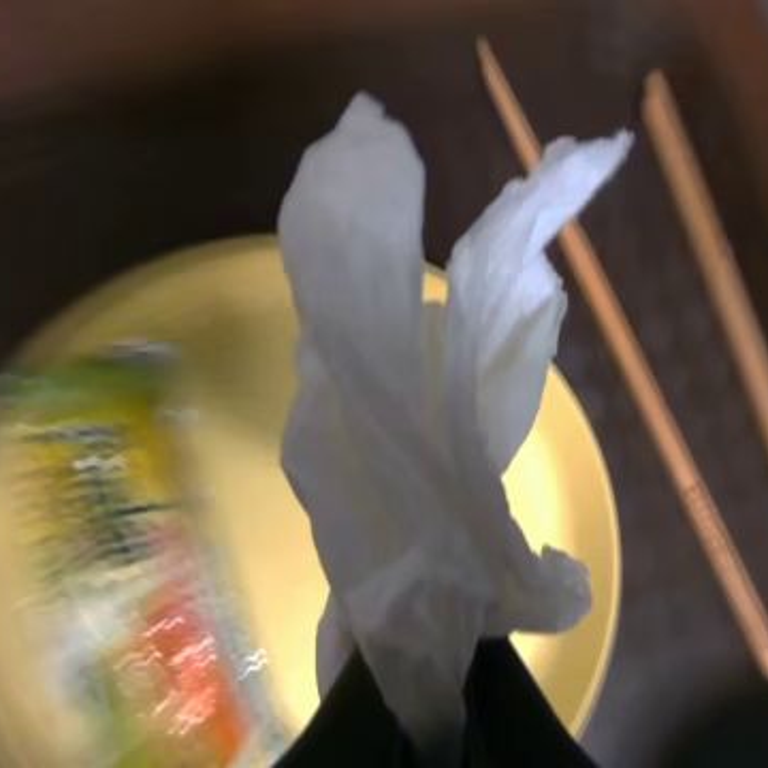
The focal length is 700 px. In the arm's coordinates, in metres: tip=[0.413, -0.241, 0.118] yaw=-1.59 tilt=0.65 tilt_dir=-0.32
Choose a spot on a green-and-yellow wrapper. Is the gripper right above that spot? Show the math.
Green-and-yellow wrapper: at (122, 557)
Where the gripper would land: (419, 630)
Error right in the picture ≈ -0.059 m
Error up in the picture ≈ 0.001 m
Picture right, in the arm's axes = (cos(yaw), sin(yaw)) = (cos(-1.59), sin(-1.59)) = (-0.019, -1.000)
Picture up, in the arm's axes = (-sin(yaw), cos(yaw)) = (1.000, -0.019)
Move = error right × picture right + error up × picture up = -0.059 × (-0.019, -1.000) + 0.001 × (1.000, -0.019) = (0.002, 0.059) m
New position = tip + move = (0.413, -0.241) + (0.002, 0.059) = (0.415, -0.182) m
Distance to move = √(0.002² + 0.059²) = 0.059 m
Lined up (within 0.02 m)? 0.059 ≥ 0.02, so no
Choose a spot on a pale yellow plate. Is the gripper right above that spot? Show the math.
Pale yellow plate: at (240, 350)
Where the gripper would land: (419, 630)
Error right in the picture ≈ -0.031 m
Error up in the picture ≈ 0.061 m
Picture right, in the arm's axes = (cos(yaw), sin(yaw)) = (cos(-1.59), sin(-1.59)) = (-0.019, -1.000)
Picture up, in the arm's axes = (-sin(yaw), cos(yaw)) = (1.000, -0.019)
Move = error right × picture right + error up × picture up = -0.031 × (-0.019, -1.000) + 0.061 × (1.000, -0.019) = (0.062, 0.030) m
New position = tip + move = (0.413, -0.241) + (0.062, 0.030) = (0.475, -0.211) m
Distance to move = √(0.062² + 0.030²) = 0.069 m
Lined up (within 0.02 m)? 0.069 ≥ 0.02, so no
